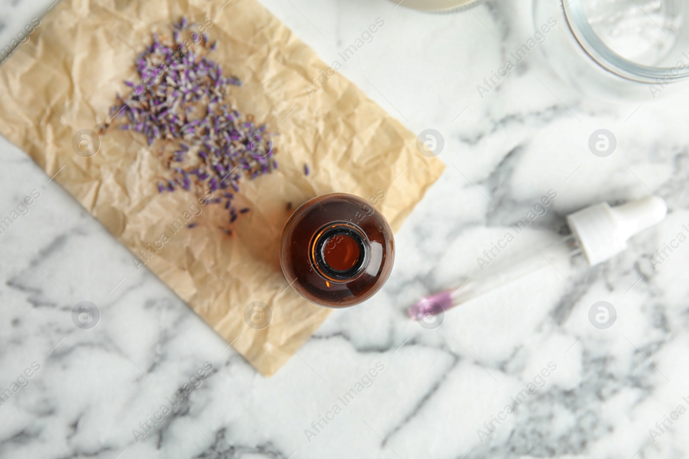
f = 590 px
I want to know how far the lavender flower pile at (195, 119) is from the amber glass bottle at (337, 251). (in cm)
Looks like 8.0 cm.

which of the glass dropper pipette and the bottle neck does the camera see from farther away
Probably the glass dropper pipette.

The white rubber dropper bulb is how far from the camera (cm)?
That's 22.3 cm.

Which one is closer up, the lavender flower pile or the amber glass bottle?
The amber glass bottle, I think.

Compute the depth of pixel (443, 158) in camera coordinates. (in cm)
23.3 cm, roughly.

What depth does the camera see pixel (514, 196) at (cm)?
It's about 23.7 cm away.

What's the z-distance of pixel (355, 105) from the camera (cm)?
Pixel (355, 105) sits about 22.6 cm away.

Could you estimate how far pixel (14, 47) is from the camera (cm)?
About 22.3 cm from the camera.

